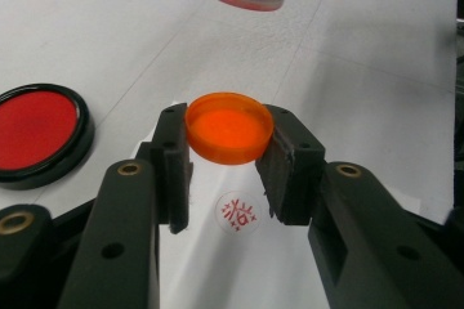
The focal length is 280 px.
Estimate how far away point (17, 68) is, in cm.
20.3
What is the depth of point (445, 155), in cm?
16.3
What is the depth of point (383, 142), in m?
0.167
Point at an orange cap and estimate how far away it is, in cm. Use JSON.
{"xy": [228, 128], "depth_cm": 7.9}
